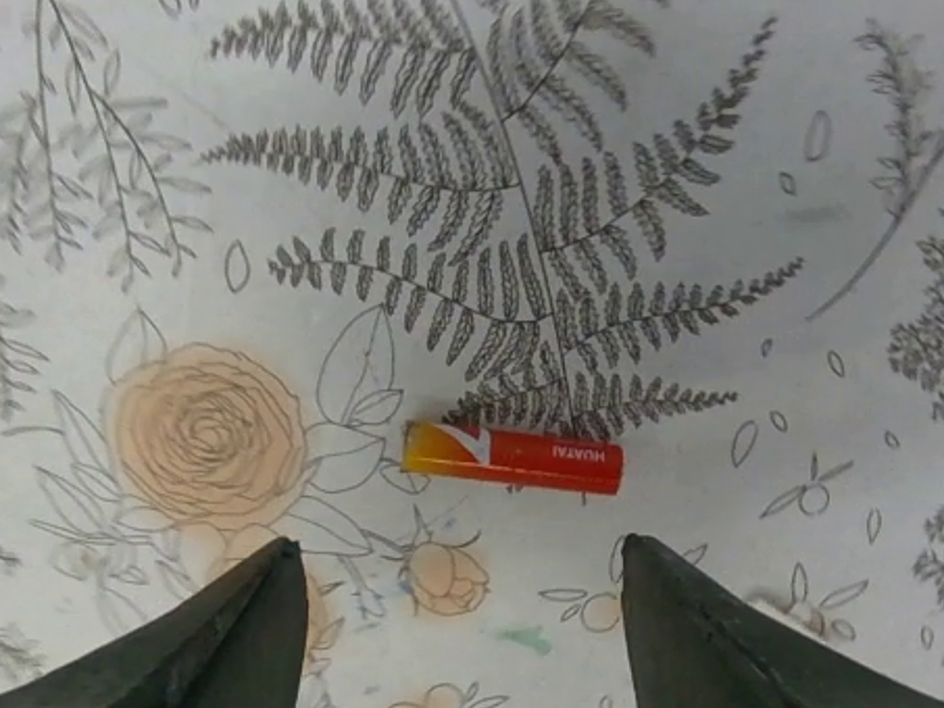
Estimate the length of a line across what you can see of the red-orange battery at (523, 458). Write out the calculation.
Actual size ≈ 4.4 cm
Endpoints: (404, 444), (621, 471)
Apparent size = √((621 - 404)² + (471 - 444)²) = 219 px
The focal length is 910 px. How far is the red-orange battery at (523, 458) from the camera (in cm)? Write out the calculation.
Depth = focal length × actual size / apparent size = 910 × 4.4 / 219 = 18.3 cm
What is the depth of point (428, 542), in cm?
19.1
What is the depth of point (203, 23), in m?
0.15
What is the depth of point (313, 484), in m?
0.18
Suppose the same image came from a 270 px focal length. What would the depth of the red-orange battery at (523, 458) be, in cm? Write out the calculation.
Depth = focal length × actual size / apparent size = 270 × 4.4 / 219 = 5.4 cm
